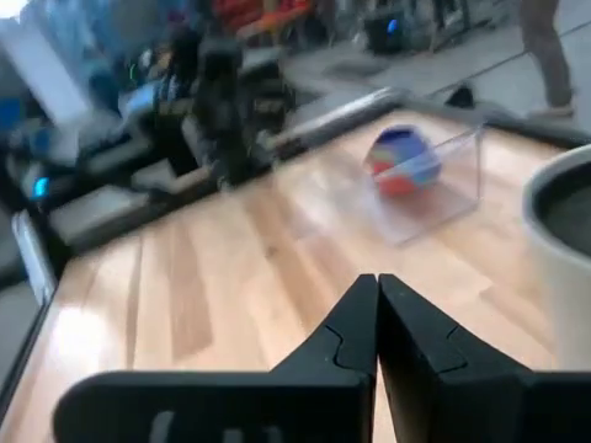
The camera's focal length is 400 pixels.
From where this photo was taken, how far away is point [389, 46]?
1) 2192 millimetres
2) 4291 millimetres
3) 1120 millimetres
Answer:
2)
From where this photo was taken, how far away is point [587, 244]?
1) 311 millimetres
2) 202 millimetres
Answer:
2)
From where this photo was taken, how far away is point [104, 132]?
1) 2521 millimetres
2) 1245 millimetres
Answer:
2)
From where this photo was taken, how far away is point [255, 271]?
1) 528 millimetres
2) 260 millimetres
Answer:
1)
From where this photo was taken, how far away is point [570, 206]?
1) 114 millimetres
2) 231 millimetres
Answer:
2)
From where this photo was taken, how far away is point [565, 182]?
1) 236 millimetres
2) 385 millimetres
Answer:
1)
